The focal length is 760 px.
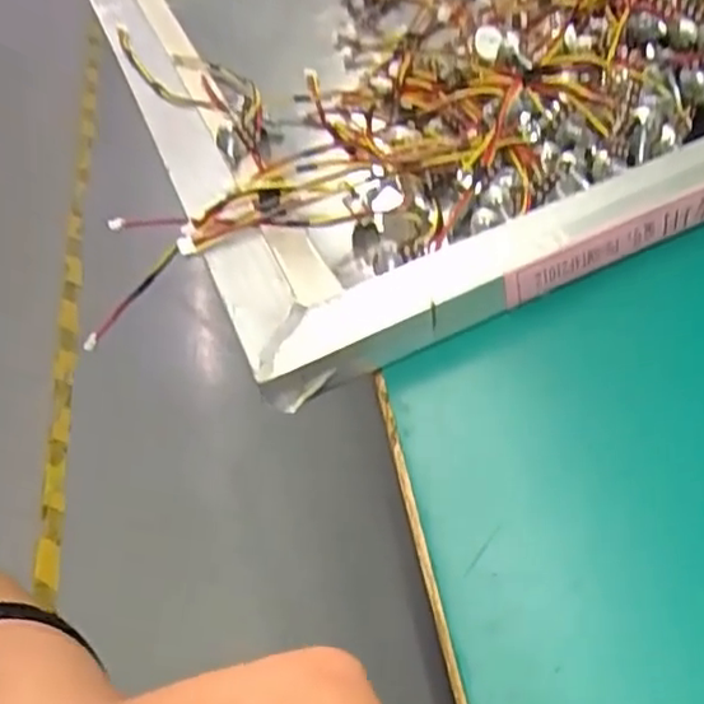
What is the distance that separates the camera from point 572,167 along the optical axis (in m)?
0.365

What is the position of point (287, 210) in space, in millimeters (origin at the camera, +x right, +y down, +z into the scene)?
(-27, -64, 398)

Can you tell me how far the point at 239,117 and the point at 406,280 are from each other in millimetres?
192

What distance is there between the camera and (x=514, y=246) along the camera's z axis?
331mm

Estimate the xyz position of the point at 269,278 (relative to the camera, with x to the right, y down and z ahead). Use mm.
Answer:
(-32, -29, 355)

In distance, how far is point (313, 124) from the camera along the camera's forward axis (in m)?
0.487

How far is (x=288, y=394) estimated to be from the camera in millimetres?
316

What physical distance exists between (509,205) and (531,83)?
0.066m

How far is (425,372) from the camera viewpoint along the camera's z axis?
333 millimetres

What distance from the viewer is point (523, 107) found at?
1.233 feet

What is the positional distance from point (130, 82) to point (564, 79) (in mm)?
281

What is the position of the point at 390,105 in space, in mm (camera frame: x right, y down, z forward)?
(26, -129, 450)

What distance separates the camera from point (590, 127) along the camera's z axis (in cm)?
37.5

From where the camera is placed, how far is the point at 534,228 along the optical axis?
0.333m

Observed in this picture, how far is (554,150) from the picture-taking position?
0.377 meters

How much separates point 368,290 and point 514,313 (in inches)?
2.49

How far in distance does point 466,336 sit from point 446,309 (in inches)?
0.71
